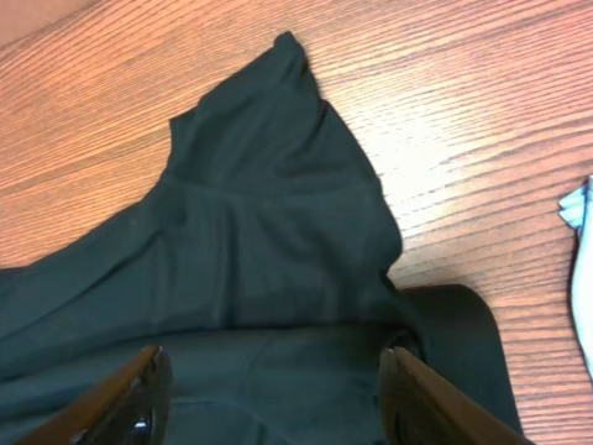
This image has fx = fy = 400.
Question: Is the separation between the black fabric at x=231, y=272 and the tool tip below 20 in? True or false?
Answer: true

